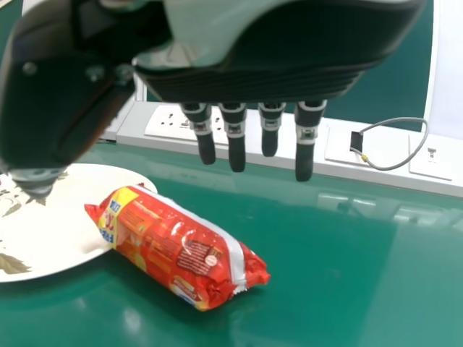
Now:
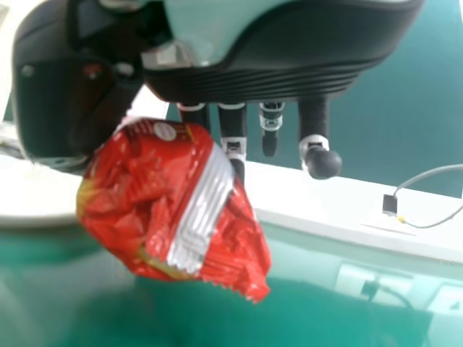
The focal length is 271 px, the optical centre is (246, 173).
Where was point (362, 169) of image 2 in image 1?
[333, 108]
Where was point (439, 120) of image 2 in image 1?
[403, 63]
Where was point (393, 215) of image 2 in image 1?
[358, 154]
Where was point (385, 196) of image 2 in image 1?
[352, 133]
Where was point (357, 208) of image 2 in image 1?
[330, 146]
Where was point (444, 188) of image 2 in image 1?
[405, 123]
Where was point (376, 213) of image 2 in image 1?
[345, 150]
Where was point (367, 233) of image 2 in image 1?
[338, 168]
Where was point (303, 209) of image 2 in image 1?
[286, 150]
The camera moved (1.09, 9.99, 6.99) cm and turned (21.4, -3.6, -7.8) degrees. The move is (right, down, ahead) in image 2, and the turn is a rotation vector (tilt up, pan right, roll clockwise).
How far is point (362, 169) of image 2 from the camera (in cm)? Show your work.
In image 1: (333, 108)
Lens distortion: too large to triangulate
Depth: about 44.6 cm
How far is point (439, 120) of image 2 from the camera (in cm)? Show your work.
In image 1: (403, 63)
Lens distortion: too large to triangulate
Depth: about 40.1 cm
